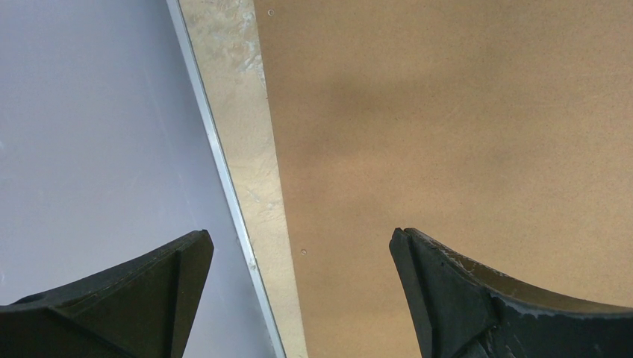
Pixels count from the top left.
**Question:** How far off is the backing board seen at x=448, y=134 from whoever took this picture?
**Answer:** Looks like 22.2 cm.

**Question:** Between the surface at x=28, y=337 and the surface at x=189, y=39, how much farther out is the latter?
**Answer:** The surface at x=189, y=39 sits 19.6 cm further back.

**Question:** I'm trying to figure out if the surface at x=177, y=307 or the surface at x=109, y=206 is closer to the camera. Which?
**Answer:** The surface at x=177, y=307 is nearer the lens.

